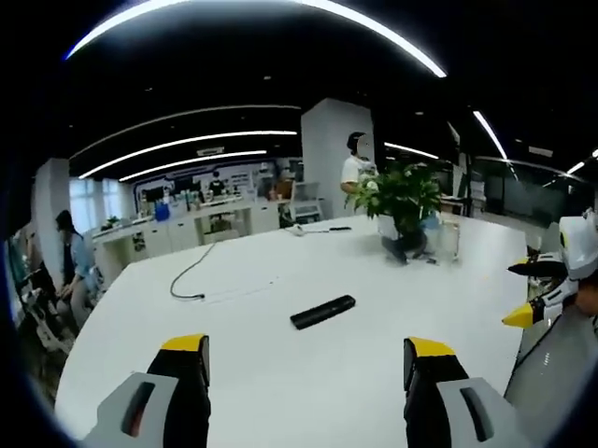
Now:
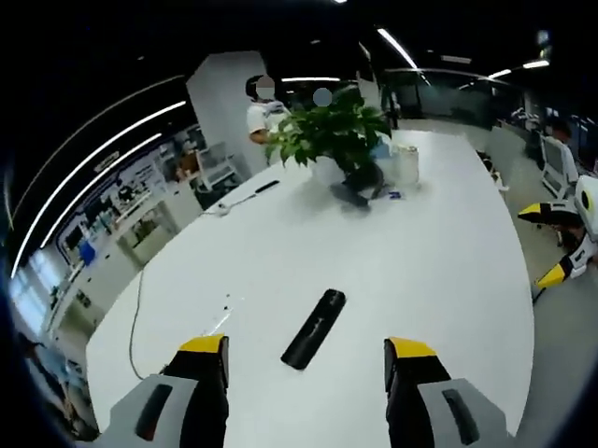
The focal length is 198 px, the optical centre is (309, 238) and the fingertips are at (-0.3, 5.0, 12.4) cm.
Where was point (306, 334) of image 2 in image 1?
[317, 312]
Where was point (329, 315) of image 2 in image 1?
[339, 308]
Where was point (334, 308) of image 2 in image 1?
[345, 306]
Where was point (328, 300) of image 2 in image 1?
[343, 300]
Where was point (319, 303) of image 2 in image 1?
[335, 300]
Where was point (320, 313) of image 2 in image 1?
[333, 305]
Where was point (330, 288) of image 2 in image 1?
[348, 295]
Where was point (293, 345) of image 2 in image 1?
[304, 314]
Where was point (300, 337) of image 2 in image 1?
[311, 311]
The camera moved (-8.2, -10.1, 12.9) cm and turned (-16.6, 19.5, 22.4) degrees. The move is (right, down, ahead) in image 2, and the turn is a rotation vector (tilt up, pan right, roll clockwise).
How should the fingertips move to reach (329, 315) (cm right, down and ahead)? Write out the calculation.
In image 1: (339, 308)
Lens distortion: small
Without the rotation = (339, 308) rotated by (16.6, -19.5, -22.4) degrees = (285, 246)
Parallax in y = 246 - 315 = -69 px
Pixels from centre = 246 - 238 = 8 px
Depth = (focal length * move down - pixels from centre * move ahead) / parallax = (198 * (-10.1) - 8 * 12.9) / (-69) = (-1999.8 - 103.2) / (-69) = -2103 / (-69) = 30.5 cm
Right of the camera ~ 3.2 cm
Down from the camera ~ 12.4 cm
From the fingertips = (right, down, depth) - fingertips = (3.2, 12.4, 30.5) - (-0.3, 5.0, 12.4) = (3.5, 7.4, 18.1) cm
Would the fingertips close on that exact spot? no
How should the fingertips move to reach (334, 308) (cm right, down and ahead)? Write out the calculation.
In image 1: (345, 306)
Lens distortion: small
Without the rotation = (345, 306) rotated by (16.6, -19.5, -22.4) degrees = (289, 242)
Parallax in y = 242 - 308 = -66 px
Pixels from centre = 242 - 238 = 4 px
Depth = (focal length * move down - pixels from centre * move ahead) / parallax = (198 * (-10.1) - 4 * 12.9) / (-66) = (-1999.8 - 51.6) / (-66) = -2051.4 / (-66) = 31.1 cm
Right of the camera ~ 4.2 cm
Down from the camera ~ 11.5 cm
From the fingertips = (right, down, depth) - fingertips = (4.2, 11.5, 31.1) - (-0.3, 5.0, 12.4) = (4.5, 6.5, 18.7) cm
Would the fingertips close on that exact spot? no
